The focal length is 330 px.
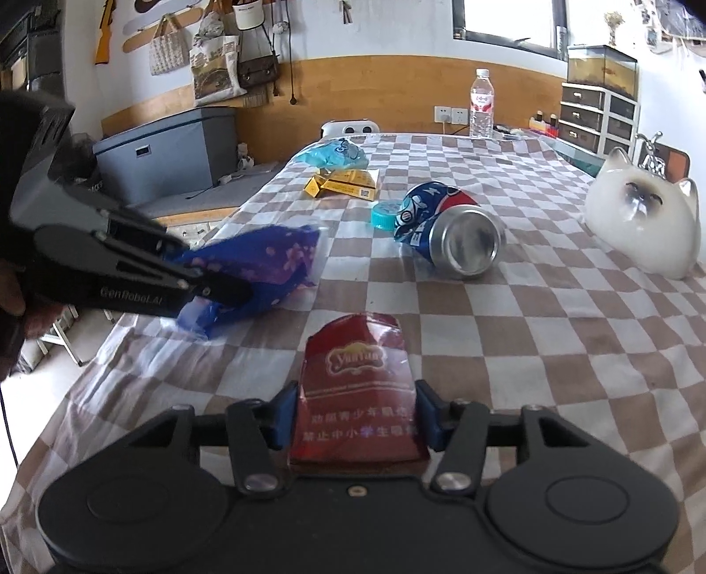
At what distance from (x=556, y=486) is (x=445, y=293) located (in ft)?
0.64

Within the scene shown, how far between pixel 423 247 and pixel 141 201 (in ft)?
5.39

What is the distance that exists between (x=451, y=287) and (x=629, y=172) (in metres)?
0.28

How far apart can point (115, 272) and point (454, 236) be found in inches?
8.49

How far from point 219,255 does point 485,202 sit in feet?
1.14

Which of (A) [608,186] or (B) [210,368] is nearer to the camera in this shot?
(B) [210,368]

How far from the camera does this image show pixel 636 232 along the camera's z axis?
0.26 meters

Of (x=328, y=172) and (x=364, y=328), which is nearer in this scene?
(x=364, y=328)

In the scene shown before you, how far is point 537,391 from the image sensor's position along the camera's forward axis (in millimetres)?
160

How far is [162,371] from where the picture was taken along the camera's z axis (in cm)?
17.8

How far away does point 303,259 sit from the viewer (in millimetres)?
212

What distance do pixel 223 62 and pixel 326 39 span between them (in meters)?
0.50

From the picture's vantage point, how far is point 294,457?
0.10 meters

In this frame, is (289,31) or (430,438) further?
(289,31)

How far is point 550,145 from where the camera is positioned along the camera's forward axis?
1113 mm

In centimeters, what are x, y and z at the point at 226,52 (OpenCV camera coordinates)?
(-64.5, -122.0, 112.5)

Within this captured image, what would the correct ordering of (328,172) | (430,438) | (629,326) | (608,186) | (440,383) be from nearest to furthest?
(430,438) < (440,383) < (629,326) < (608,186) < (328,172)

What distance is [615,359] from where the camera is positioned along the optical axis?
170 millimetres

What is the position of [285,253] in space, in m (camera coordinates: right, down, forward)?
(-0.047, -0.034, 0.202)

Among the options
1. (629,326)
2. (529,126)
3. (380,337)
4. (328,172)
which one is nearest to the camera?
(380,337)

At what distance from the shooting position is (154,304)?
0.437 feet

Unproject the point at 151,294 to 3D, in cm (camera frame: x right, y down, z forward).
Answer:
(-9.7, -0.6, 12.9)

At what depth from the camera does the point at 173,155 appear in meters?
1.19
